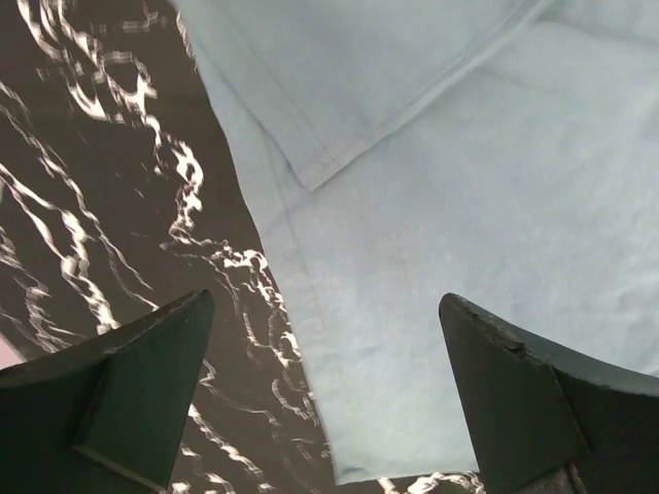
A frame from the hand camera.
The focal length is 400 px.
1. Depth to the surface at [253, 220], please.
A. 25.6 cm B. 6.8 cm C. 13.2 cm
A
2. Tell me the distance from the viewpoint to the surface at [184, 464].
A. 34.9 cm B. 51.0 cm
A
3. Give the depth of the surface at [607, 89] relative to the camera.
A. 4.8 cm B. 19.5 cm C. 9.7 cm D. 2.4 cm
B
